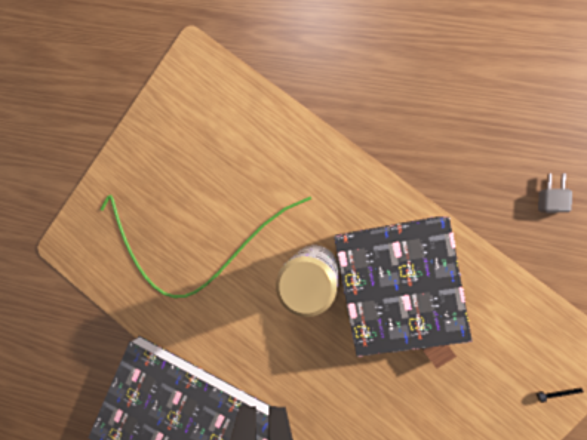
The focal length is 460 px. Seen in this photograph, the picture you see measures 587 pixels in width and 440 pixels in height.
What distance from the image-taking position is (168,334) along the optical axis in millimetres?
548

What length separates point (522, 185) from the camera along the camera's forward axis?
1.659 feet

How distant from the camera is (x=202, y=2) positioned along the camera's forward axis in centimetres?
53.8

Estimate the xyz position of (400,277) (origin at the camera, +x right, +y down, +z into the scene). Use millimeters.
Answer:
(105, 58, 462)

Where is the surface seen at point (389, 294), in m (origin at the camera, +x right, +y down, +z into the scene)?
(0.094, 0.075, 0.464)

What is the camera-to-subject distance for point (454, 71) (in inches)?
20.10

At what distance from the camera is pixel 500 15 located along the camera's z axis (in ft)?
1.656

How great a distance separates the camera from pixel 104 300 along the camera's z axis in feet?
1.825

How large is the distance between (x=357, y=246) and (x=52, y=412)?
45.5 cm

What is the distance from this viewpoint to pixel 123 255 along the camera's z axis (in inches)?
21.74

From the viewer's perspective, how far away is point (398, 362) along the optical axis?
0.520 meters

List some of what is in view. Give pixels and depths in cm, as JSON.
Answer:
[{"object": "book", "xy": [171, 411], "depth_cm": 52.4}, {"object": "cube", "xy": [439, 354], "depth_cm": 49.1}, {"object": "can", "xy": [309, 282], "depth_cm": 39.4}, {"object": "bolt", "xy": [562, 393], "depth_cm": 49.5}, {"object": "box", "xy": [403, 286], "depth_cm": 46.2}, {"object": "charger", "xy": [555, 197], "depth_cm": 48.4}]
